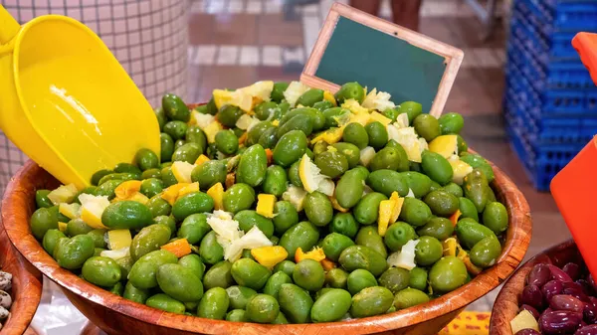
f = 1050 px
- The dark purple olive at (566, 303), length end to end? (Unit: inches)
- 0.9in
- Hey, how wide's the yellow lemon wedge at (93, 209)? (Unit: inches)
- 0.7in
- Judging from the image, how far is the yellow lemon wedge at (93, 209) from the lemon slice at (309, 174)? (Unit: inches)
- 5.8in
